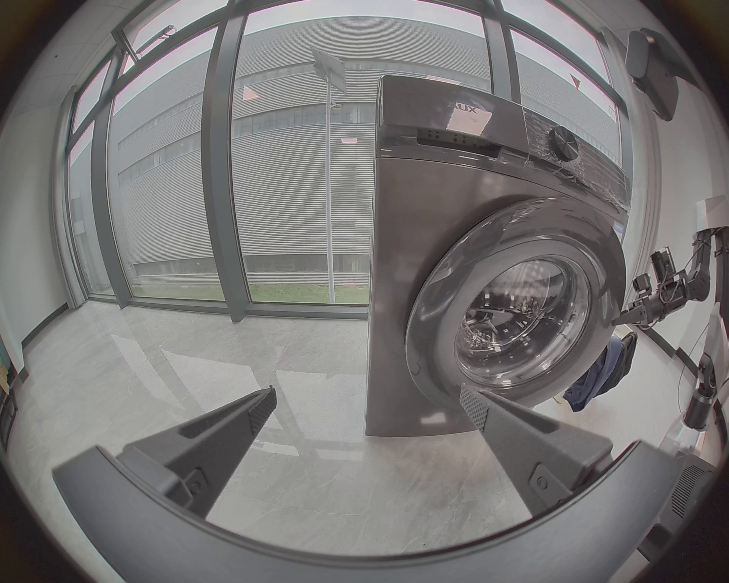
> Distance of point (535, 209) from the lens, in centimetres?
~22.7 centimetres
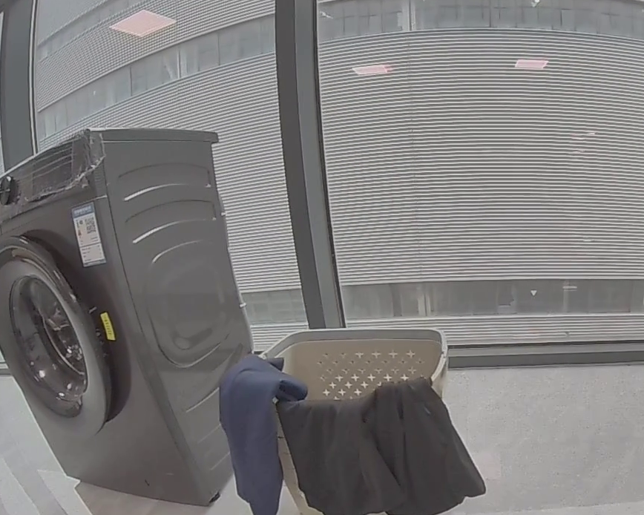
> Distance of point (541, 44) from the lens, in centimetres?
~107.2 centimetres
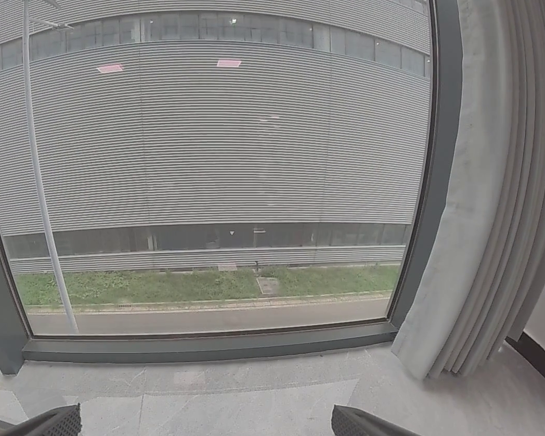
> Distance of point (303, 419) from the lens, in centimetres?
~62.7 centimetres
